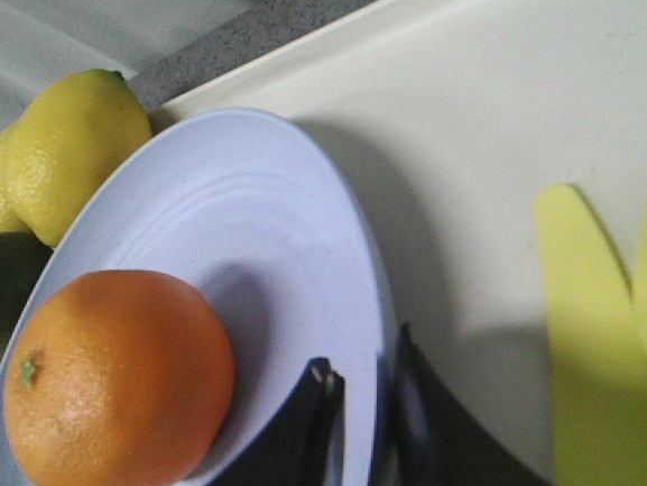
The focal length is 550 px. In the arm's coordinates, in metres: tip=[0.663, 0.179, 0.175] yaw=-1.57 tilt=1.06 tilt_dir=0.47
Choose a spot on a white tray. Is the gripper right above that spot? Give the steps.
White tray: pixel (454, 100)
Spot straight below the gripper: (369, 395)
Gap right in the image ~ 0.015 m
Gap up in the image ~ 0.098 m
Image right, in the arm's axes = (cos(yaw), sin(yaw)) = (cos(-1.57), sin(-1.57)) = (0.001, -1.000)
Image up, in the arm's axes = (-sin(yaw), cos(yaw)) = (1.000, 0.001)
Move = gap right * image right + gap up * image up = 0.015 * (0.001, -1.000) + 0.098 * (1.000, 0.001) = (0.098, -0.015) m
Target = tip + move = (0.663, 0.179) + (0.098, -0.015) = (0.761, 0.164) m
Length of the move = sqrt(0.098**2 + (-0.015)**2) = 0.099 m
Lined up (within 0.02 m)? 0.099 >= 0.02, so no
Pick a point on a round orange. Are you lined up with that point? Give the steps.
Round orange: pixel (120, 377)
Spot straight below the gripper: (369, 395)
Gap right in the image ~ -0.070 m
Gap up in the image ~ 0.015 m
Image right, in the arm's axes = (cos(yaw), sin(yaw)) = (cos(-1.57), sin(-1.57)) = (0.001, -1.000)
Image up, in the arm's axes = (-sin(yaw), cos(yaw)) = (1.000, 0.001)
Move = gap right * image right + gap up * image up = -0.070 * (0.001, -1.000) + 0.015 * (1.000, 0.001) = (0.015, 0.070) m
Target = tip + move = (0.663, 0.179) + (0.015, 0.070) = (0.678, 0.249) m
Length of the move = sqrt(0.015**2 + 0.070**2) = 0.072 m
Lined up (within 0.02 m)? 0.072 >= 0.02, so no
